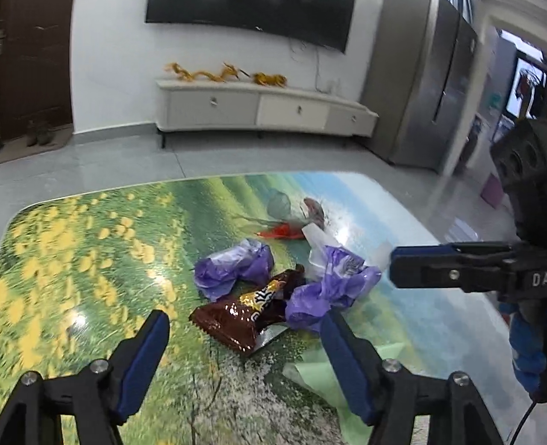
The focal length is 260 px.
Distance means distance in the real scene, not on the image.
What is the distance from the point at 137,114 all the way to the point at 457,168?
3.737 m

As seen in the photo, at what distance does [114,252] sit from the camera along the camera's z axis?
217mm

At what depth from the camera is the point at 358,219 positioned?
349mm

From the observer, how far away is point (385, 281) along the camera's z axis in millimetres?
263

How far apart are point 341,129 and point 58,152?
2.209m

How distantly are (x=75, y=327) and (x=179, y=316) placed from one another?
3.46 inches

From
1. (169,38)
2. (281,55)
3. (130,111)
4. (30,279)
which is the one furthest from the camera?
(281,55)

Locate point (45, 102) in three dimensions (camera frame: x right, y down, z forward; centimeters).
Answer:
(-190.8, -111.9, 144.5)

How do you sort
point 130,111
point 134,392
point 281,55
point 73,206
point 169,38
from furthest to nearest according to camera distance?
point 281,55 > point 130,111 > point 169,38 > point 73,206 > point 134,392

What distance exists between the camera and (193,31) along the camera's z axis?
4.428 feet

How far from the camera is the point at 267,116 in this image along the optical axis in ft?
5.730

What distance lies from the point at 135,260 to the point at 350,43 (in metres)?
2.500

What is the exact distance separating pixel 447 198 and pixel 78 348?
2.634 m

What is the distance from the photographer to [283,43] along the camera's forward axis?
5.525 ft

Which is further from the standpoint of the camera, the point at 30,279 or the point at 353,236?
the point at 353,236

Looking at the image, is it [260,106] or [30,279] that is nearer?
[30,279]

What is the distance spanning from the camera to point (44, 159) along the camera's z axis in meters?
1.215

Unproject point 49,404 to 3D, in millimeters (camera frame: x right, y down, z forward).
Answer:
(-66, 54, 42)

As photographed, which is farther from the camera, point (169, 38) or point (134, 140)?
point (134, 140)

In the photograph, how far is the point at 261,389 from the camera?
0.152 metres

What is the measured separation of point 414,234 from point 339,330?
12.82 inches

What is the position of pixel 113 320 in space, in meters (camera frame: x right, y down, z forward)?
(-0.123, 0.074, 0.164)

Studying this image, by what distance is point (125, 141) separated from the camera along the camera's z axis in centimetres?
154.0
